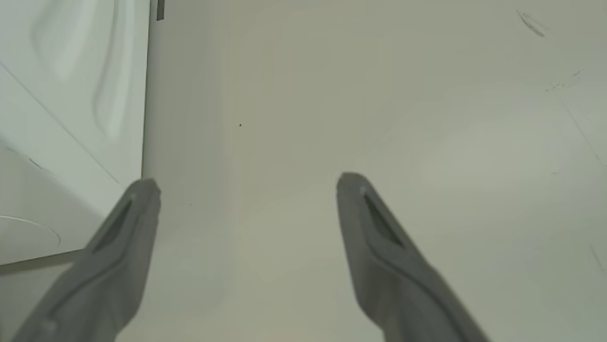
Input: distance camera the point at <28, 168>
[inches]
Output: 11.9 in
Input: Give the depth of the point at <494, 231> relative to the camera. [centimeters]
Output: 40.9 cm
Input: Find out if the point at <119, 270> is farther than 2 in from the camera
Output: Yes
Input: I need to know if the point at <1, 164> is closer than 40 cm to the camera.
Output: Yes
